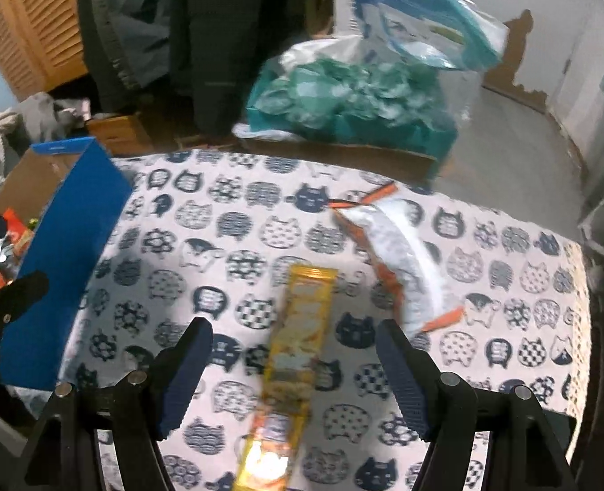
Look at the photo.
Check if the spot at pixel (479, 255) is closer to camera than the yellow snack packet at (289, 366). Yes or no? no
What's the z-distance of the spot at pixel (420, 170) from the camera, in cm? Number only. 44.9
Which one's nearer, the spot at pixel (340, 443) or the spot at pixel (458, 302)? spot at pixel (340, 443)
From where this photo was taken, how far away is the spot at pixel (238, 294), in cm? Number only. 26.7
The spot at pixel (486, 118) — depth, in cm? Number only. 96.9
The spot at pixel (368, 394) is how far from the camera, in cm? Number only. 22.1
